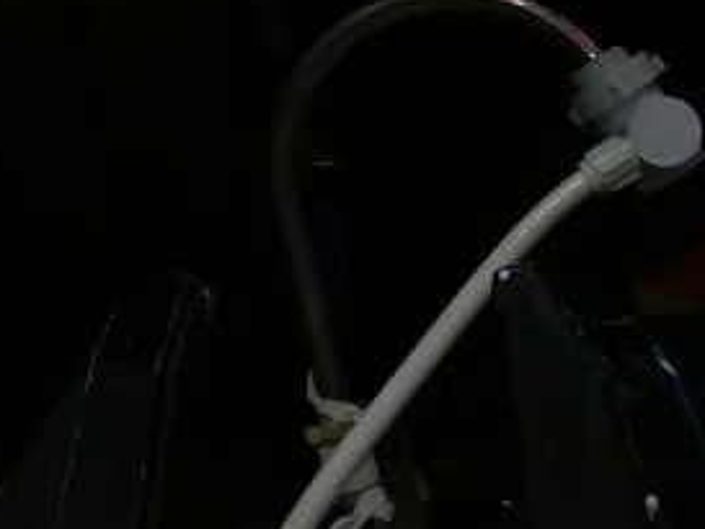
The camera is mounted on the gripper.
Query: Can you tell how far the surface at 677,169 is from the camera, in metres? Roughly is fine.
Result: 0.43m
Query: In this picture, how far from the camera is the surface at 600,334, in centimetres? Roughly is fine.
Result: 9cm
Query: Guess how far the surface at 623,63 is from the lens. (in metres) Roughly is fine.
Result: 0.44m
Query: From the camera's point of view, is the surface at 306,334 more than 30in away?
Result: nope
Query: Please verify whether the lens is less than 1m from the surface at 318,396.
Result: yep
